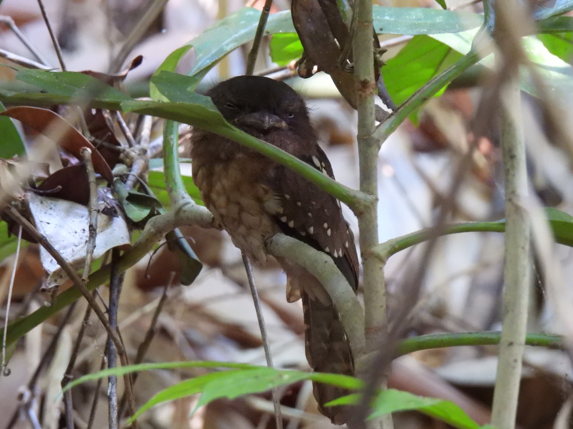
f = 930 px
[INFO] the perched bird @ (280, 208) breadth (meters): 0.073
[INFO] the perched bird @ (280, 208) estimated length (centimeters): 22.5
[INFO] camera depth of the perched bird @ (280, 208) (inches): 22.3
